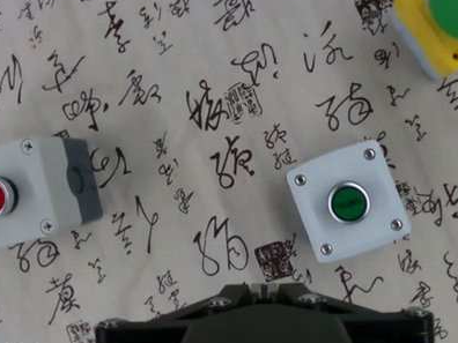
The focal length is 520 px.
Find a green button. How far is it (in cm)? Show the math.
Location: (349, 204)
Edge pixels: (330, 203), (367, 203)
Size in the image = 367 - 330 = 37 px
True size: about 2.5 cm
Depth = focal length * true size / size in the image = 520 * 2.5 / 37 = 35.1 cm
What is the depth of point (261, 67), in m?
0.441
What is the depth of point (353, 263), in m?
0.436
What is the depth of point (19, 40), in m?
0.460
